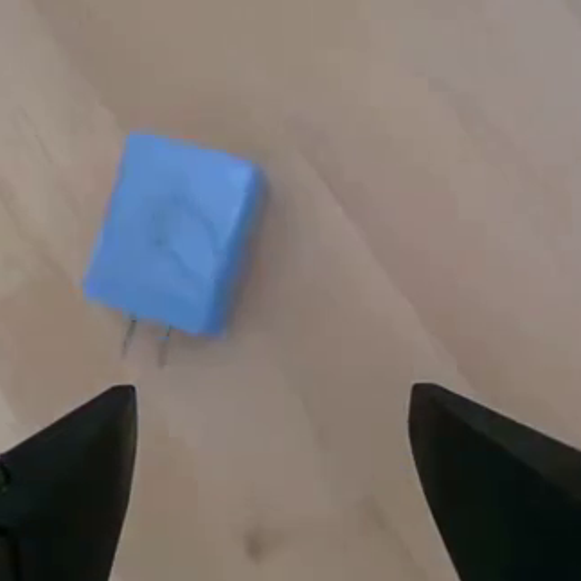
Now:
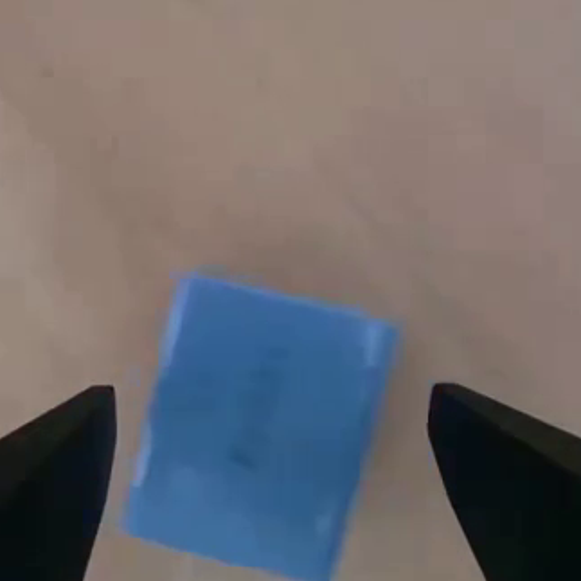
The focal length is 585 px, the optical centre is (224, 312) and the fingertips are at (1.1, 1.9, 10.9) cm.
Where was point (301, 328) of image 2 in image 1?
[202, 166]
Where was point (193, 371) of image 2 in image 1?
[134, 191]
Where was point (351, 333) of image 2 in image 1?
[233, 171]
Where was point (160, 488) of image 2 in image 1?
[109, 265]
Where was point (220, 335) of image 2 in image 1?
[153, 168]
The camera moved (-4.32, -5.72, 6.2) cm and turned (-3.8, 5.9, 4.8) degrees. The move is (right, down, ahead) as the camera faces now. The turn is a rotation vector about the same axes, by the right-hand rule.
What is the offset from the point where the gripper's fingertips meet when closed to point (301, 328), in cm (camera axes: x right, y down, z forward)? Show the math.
In image 1: (202, 166)
Lens distortion: small
With the camera's turn undone = (202, 166) rotated by (3.8, -5.9, -4.8) degrees = (126, 127)
Parallax in y = 127 - 328 = -201 px
Pixels from centre = 127 - 312 = -185 px
Depth = (focal length · move down - pixels from centre · move ahead) / parallax = (585 · (-5.72) - (-185) · 6.2) / (-201) = (-3346.2 - (-1147)) / (-201) = -2199.2 / (-201) = 10.9 cm
Right of the camera = (x - centre x) · depth / focal length = (301 - 224) · 10.9 / 585 = 1.4 cm
Down from the camera = (y - centre y) · depth / focal length = (328 - 312) · 10.9 / 585 = 0.3 cm
From the fingertips = (right, down, depth) - fingertips = (1.4, 0.3, 10.9) - (1.1, 1.9, 10.9) = (0.3, -1.6, 0.0) cm
Is that point where the fingertips would close? maybe
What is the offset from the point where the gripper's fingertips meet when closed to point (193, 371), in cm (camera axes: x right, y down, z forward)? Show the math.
In image 1: (134, 191)
Lens distortion: small
With the camera's turn undone = (134, 191) rotated by (3.8, -5.9, -4.8) degrees = (57, 158)
Parallax in y = 158 - 371 = -213 px
Pixels from centre = 158 - 312 = -154 px
Depth = (focal length · move down - pixels from centre · move ahead) / parallax = (585 · (-5.72) - (-154) · 6.2) / (-213) = (-3346.2 - (-954.8)) / (-213) = -2391.4 / (-213) = 11.2 cm
Right of the camera = (x - centre x) · depth / focal length = (193 - 224) · 11.2 / 585 = -0.6 cm
Down from the camera = (y - centre y) · depth / focal length = (371 - 312) · 11.2 / 585 = 1.1 cm
From the fingertips = (right, down, depth) - fingertips = (-0.6, 1.1, 11.2) - (1.1, 1.9, 10.9) = (-1.7, -0.8, 0.3) cm
Is that point where the fingertips would close? maybe
